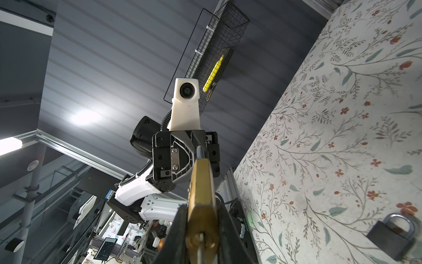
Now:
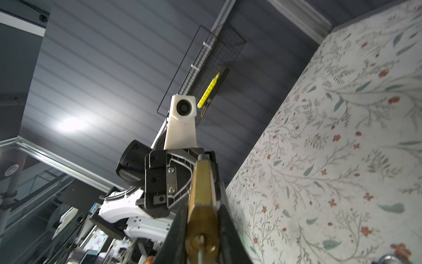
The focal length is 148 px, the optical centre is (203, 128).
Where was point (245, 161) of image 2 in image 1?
[252, 145]
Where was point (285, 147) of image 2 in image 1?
[292, 127]
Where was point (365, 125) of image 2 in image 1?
[374, 94]
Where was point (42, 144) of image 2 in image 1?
[59, 136]
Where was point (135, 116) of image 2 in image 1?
[142, 105]
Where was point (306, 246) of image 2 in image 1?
[313, 215]
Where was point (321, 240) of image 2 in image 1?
[327, 208]
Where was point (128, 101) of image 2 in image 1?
[136, 91]
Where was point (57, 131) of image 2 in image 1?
[72, 123]
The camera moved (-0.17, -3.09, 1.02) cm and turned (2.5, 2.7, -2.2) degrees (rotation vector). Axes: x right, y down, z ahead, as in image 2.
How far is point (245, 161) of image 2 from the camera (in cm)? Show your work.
In image 1: (252, 145)
Lens distortion: small
Corrected for the turn = (252, 145) rotated by (-2.5, -2.7, 2.2) degrees = (244, 153)
Shift in y = 153 − 161 = -8 px, too small to triangulate
Depth by eye ≈ 63.8 cm
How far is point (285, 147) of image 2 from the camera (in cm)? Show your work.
In image 1: (292, 127)
Lens distortion: small
Corrected for the turn = (292, 127) rotated by (-2.5, -2.7, 2.2) degrees = (283, 137)
Shift in y = 137 − 147 = -10 px
Pixels from centre = 137 − 128 = 9 px
Depth = (focal length × move down − pixels from centre × move ahead) ÷ shift = (148 × (-3.09) − 9 × 1.02) ÷ (-10) = (-457.32 − 9.18) ÷ (-10) = -466.5 ÷ (-10) = 46.6 cm
